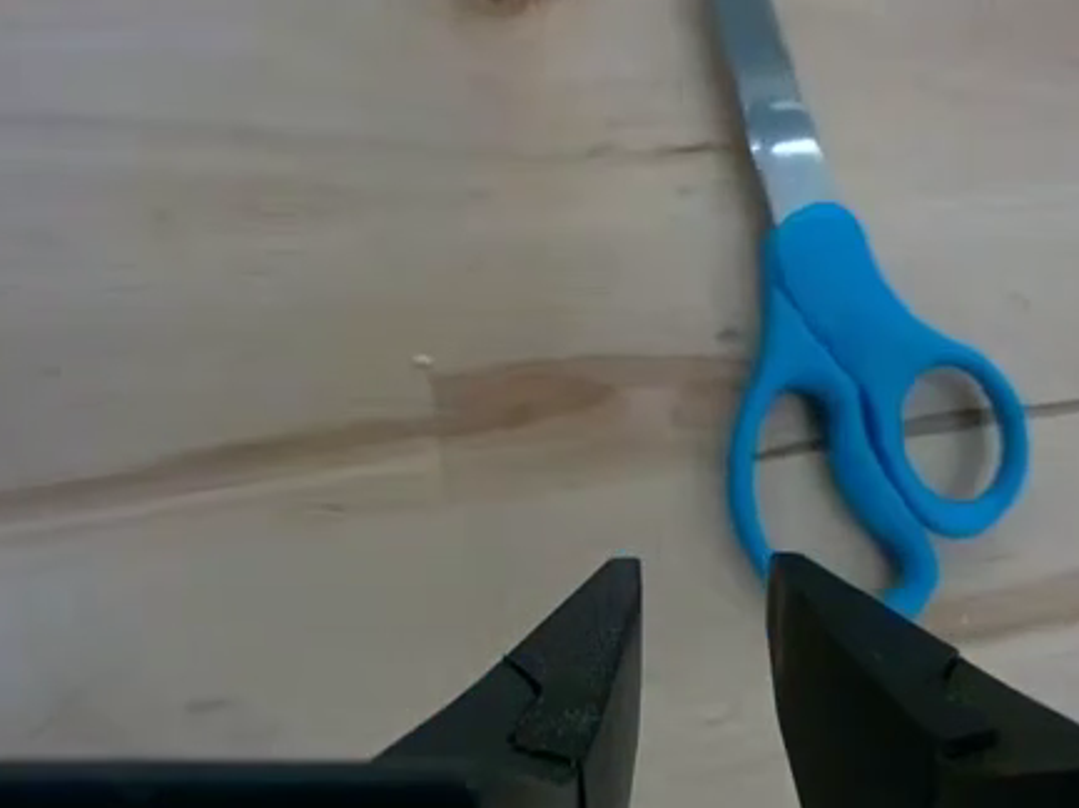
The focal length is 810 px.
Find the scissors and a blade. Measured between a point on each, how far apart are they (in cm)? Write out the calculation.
Scissors: at (850, 350), depth ≈ 14.7 cm
Blade: at (783, 140), depth ≈ 14.3 cm
Difference in the image plane ≈ 3.9 cm
Depth difference = 14.7 - 14.3 = 0.4 cm
Distance = sqrt(difference in the image plane^2 + depth difference^2) = sqrt(3.9^2 + 0.4^2) = 3.9 cm
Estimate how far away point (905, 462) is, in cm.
15.1
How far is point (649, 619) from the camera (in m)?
0.15
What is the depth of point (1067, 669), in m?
0.17
